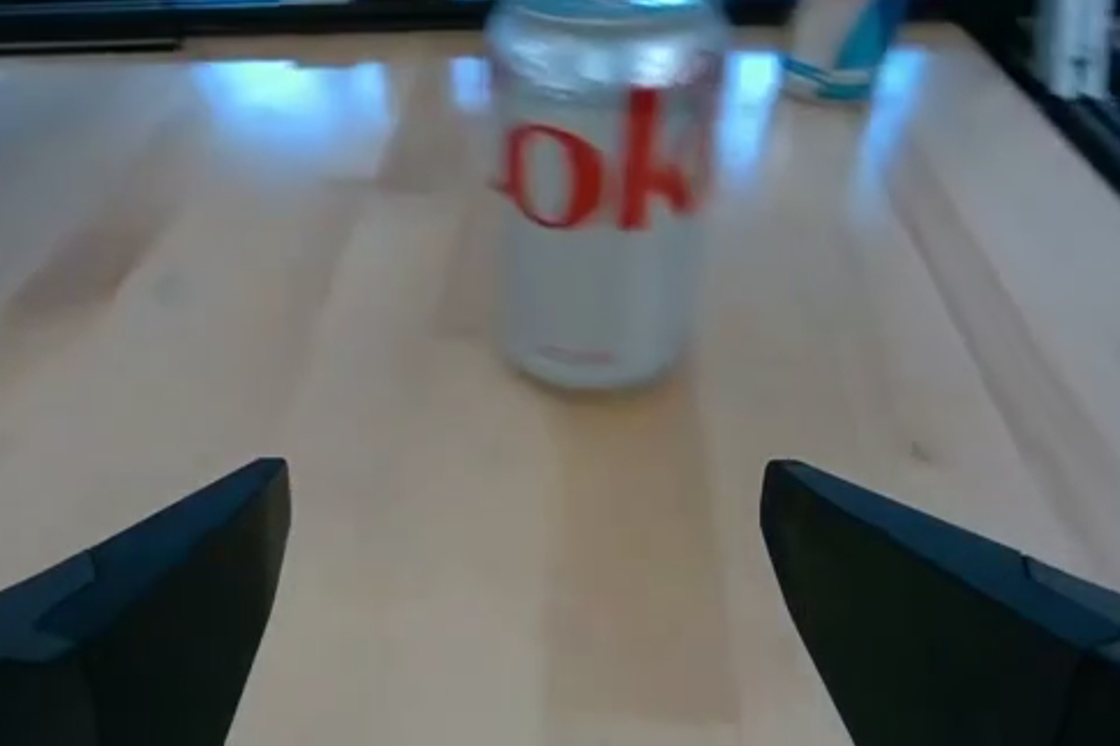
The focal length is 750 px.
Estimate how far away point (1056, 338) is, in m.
0.257
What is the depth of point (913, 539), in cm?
7.8
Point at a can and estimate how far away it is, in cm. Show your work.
Location: (823, 40)
Endpoints: (797, 4), (900, 23)
Size in pixels = sqrt((900 - 797)**2 + (23 - 4)**2) = 105 px
True size ~ 5.0 cm
Distance from the camera = focal length * true size / size in pixels = 750 * 5.0 / 105 = 35.7 cm
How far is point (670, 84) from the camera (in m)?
0.186
